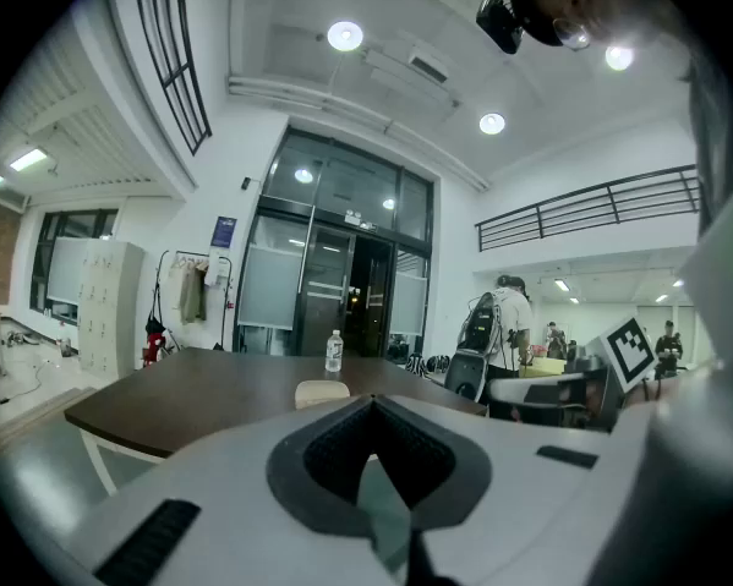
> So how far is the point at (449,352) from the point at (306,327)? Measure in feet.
9.2 feet
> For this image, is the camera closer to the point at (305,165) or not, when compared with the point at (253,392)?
no
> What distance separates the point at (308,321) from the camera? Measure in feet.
9.5 feet
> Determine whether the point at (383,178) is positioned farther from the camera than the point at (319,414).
yes
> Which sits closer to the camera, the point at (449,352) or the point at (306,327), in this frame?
the point at (306,327)
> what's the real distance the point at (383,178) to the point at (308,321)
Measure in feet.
10.9 feet
